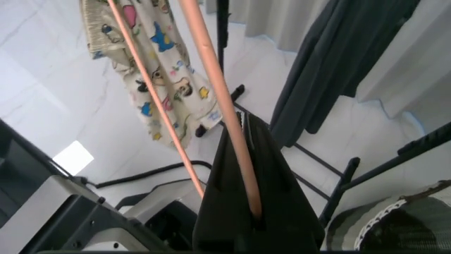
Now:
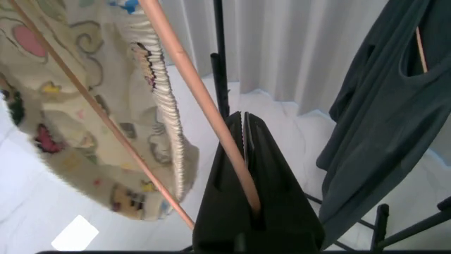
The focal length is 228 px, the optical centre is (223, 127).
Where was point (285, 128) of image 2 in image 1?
[281, 77]
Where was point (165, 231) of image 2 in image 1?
[153, 150]
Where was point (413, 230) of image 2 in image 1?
[372, 173]
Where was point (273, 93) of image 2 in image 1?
[277, 41]
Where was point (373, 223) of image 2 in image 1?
[342, 171]
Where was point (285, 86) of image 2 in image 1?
[290, 34]
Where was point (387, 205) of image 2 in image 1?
[358, 158]
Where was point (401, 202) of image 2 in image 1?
[372, 159]
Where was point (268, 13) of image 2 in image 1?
out of view
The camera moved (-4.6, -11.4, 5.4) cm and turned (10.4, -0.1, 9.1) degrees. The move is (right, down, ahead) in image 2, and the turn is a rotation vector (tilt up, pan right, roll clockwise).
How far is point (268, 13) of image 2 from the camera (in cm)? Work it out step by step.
Match in image 1: out of view, so can't triangulate
Depth by eye: about 116.8 cm
